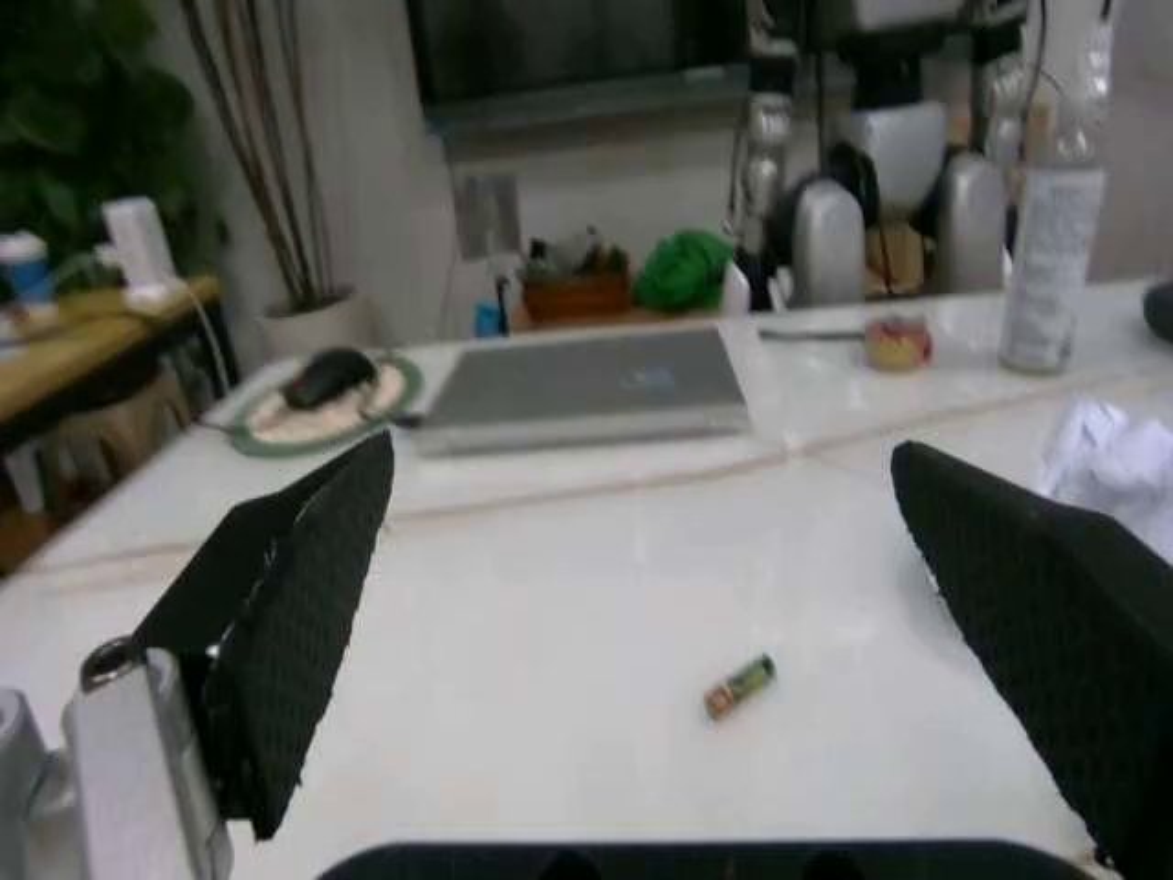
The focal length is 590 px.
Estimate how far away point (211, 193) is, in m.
2.430
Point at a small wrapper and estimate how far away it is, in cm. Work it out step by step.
Location: (741, 684)
Edge pixels: (705, 712), (772, 660)
Span in the image = √((772 − 705)² + (712 − 660)²) = 85 px
Physical span ≈ 4.6 cm
Distance = focal length × physical span / span in the image = 590 × 4.6 / 85 = 31.9 cm
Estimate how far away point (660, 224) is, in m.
2.282
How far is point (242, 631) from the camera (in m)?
0.071
